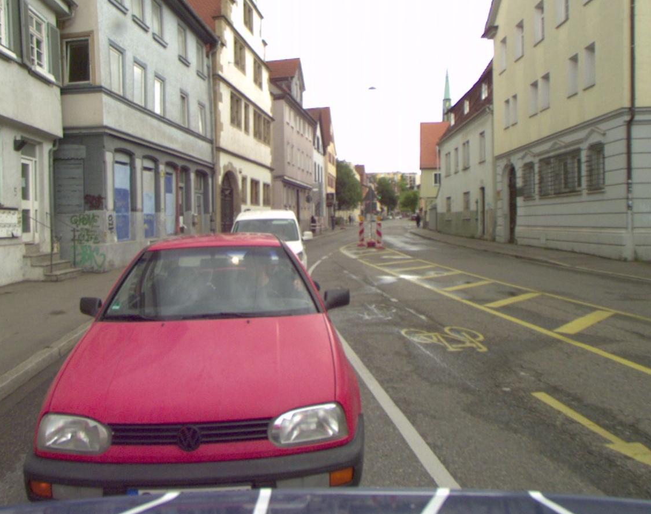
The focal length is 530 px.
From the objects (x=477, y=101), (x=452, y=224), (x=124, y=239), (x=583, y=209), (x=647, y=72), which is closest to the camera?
(x=124, y=239)

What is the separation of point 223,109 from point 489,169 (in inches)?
587

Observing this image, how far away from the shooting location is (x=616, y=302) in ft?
34.8

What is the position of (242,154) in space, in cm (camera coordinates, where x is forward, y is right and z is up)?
(2725, -460, 547)

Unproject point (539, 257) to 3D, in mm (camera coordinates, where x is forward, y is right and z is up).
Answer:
(19688, 7359, 69)

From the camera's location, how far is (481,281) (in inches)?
533

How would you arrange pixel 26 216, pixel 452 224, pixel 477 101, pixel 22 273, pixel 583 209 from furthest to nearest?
pixel 452 224
pixel 477 101
pixel 583 209
pixel 26 216
pixel 22 273

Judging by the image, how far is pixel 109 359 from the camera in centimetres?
297

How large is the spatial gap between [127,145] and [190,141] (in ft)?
18.5

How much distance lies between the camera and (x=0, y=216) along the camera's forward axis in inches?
404

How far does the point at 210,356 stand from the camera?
2973mm

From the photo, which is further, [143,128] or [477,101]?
[477,101]

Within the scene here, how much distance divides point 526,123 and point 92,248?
18938mm

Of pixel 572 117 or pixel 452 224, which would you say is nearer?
pixel 572 117

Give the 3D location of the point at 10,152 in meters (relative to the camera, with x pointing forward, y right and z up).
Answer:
(10.73, -7.00, 2.29)

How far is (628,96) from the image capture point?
641 inches

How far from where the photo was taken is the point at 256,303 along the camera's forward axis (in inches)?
166

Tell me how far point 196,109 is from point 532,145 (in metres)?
14.3

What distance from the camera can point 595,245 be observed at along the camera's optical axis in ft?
60.3

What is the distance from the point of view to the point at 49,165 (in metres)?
12.6

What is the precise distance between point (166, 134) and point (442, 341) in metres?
14.0

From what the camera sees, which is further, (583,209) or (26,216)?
(583,209)

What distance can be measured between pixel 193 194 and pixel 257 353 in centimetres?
1855
